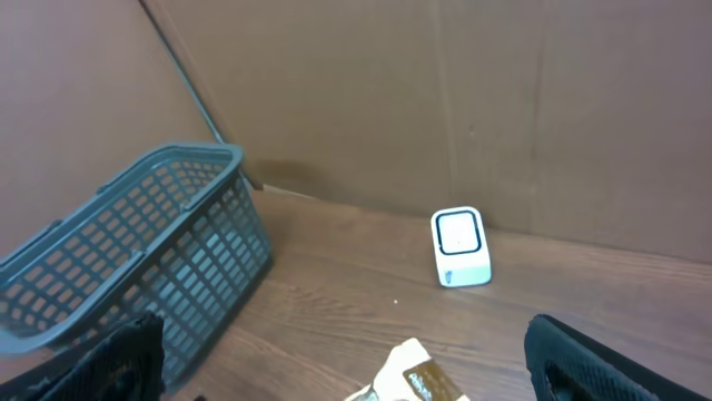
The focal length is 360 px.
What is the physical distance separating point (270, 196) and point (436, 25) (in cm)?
68.0

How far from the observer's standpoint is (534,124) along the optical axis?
1.791ft

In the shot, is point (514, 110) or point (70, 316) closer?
point (70, 316)

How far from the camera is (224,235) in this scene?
659 mm

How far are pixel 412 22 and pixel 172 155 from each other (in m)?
0.591

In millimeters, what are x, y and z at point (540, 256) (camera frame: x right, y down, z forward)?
(342, 105, 655)

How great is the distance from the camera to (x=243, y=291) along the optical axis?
725 mm

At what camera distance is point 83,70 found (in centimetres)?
77.7

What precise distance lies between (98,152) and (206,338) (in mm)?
515

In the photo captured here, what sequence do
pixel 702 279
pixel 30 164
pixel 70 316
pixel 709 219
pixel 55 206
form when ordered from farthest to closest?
pixel 55 206, pixel 30 164, pixel 702 279, pixel 709 219, pixel 70 316

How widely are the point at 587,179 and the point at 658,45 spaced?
8.36 inches

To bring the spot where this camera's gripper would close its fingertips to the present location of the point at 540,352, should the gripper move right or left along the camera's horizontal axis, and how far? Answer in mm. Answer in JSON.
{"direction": "right", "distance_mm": 46}

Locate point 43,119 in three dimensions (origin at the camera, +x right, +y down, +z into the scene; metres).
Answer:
(-0.632, -0.162, 0.731)

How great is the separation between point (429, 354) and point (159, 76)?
0.910 metres

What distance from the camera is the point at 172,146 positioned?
80.1 cm

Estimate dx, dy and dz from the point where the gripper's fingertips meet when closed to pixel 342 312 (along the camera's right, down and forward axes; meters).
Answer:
(-0.020, 0.180, 0.588)

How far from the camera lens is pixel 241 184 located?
2.238 feet

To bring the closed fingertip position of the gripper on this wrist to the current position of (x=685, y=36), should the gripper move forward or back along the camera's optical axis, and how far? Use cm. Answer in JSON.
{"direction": "forward", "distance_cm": 29.9}

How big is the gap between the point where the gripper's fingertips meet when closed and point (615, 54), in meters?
0.514

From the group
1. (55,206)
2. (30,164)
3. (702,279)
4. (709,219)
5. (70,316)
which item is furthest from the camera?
(55,206)

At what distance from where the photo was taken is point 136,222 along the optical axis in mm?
777

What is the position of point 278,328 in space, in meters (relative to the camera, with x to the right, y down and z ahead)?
(-0.142, 0.248, 0.693)

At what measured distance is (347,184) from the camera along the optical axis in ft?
2.880

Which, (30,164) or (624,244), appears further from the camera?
(30,164)

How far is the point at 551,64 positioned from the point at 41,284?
0.904 metres

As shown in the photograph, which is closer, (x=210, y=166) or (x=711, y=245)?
(x=711, y=245)

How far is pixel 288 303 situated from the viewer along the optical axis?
73.3cm
